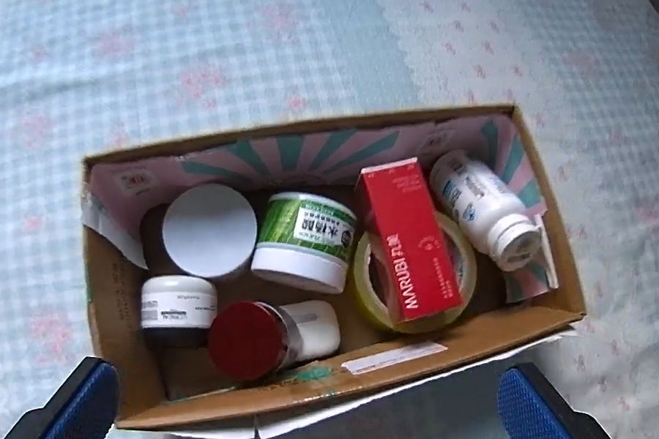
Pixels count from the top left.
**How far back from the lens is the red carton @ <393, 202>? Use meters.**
Approx. 0.295 meters.

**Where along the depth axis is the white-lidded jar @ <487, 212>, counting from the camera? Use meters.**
Approx. 0.304 meters.

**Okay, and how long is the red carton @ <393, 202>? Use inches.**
Approx. 4.1 inches.

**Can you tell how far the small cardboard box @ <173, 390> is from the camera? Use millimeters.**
Approx. 321 millimeters.

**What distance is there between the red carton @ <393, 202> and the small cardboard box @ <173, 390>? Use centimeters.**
Approx. 21.5 centimeters.

